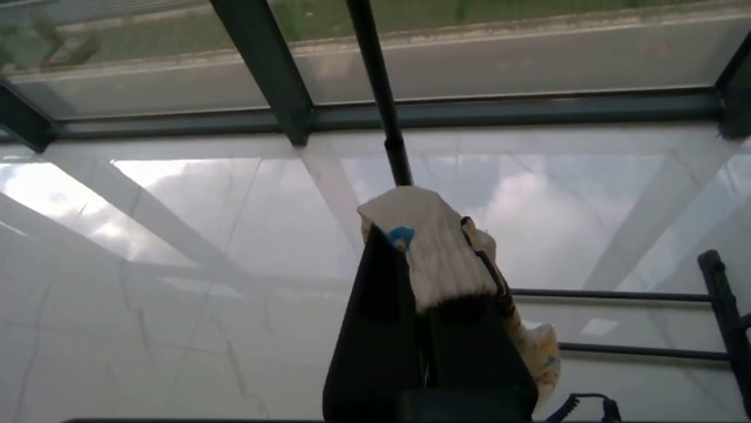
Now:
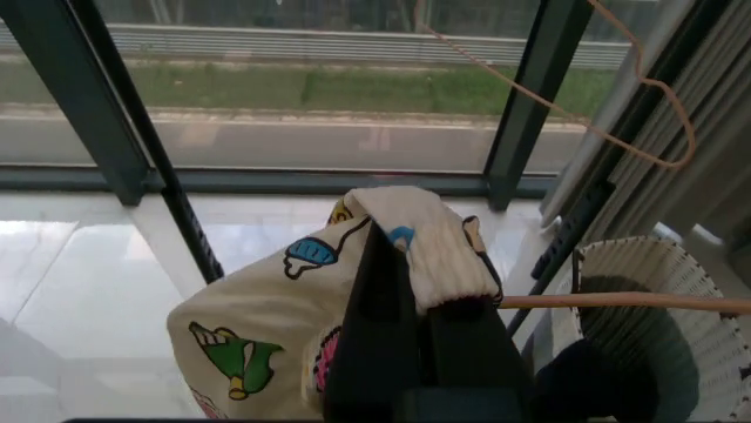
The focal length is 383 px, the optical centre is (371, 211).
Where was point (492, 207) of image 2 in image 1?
[725, 133]
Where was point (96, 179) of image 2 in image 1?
[270, 120]
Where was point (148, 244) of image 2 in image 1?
[319, 183]
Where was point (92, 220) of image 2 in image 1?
[269, 160]
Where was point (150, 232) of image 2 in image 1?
[318, 171]
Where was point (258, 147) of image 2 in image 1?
[420, 75]
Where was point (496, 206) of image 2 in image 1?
[734, 131]
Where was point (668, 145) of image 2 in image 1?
out of view
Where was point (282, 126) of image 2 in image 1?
[448, 48]
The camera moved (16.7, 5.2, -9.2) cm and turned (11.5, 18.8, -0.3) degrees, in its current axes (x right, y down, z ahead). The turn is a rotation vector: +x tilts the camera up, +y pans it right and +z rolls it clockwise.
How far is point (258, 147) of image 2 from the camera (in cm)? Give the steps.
Same point in image 1: (420, 75)
Lens distortion: small
With the camera's turn undone = (420, 75) rotated by (-11.5, -18.8, 0.3) degrees = (294, 156)
Disparity in x = 294 - 258 = 36 px
Pixels from centre = 294 - 371 = -77 px
Depth = (focal length · move right - pixels from centre · move ahead) / disparity = (383 · 16.7 - (-77) · (-9.2)) / 36 = (6396.1 - 708.4) / 36 = 5687.7 / 36 = 158.0 cm
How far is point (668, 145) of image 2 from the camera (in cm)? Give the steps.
Same point in image 1: out of view, so can't triangulate
Estimated depth ≈ 128.4 cm
